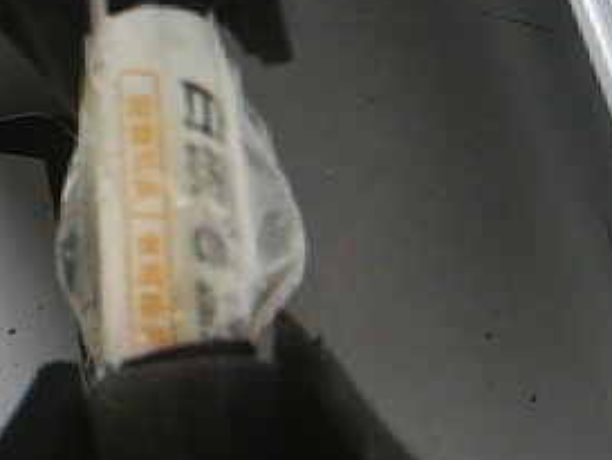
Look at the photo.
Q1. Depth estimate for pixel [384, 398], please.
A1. 1.107 meters.

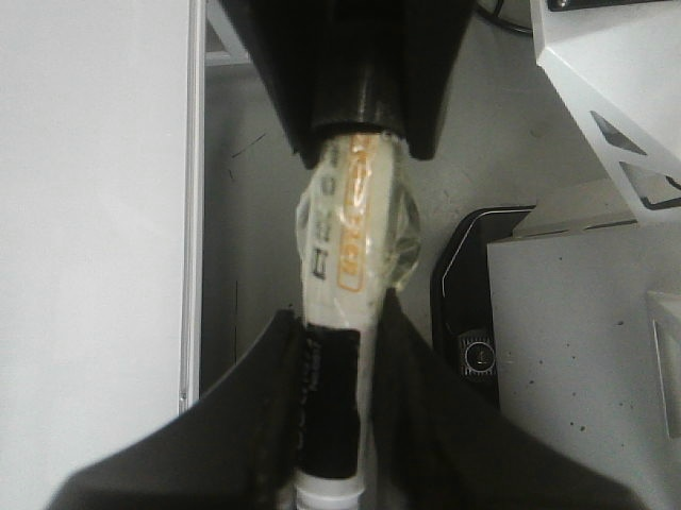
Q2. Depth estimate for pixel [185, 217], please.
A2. 0.433 meters.

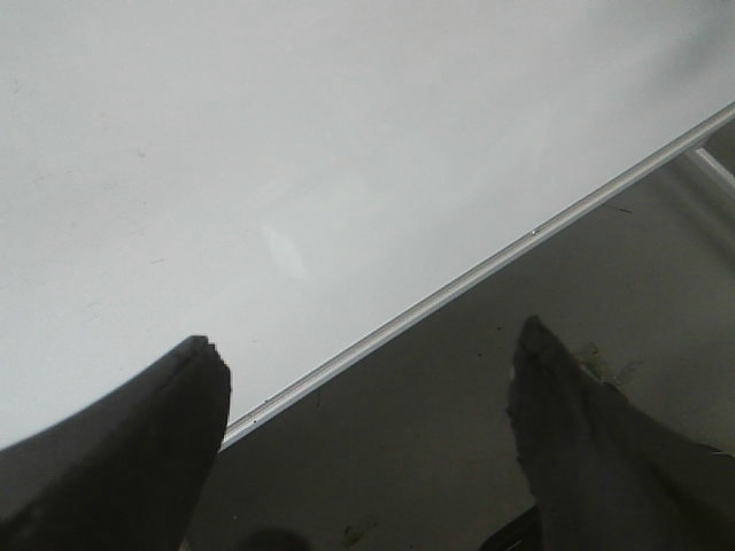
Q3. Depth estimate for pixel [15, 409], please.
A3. 0.361 meters.

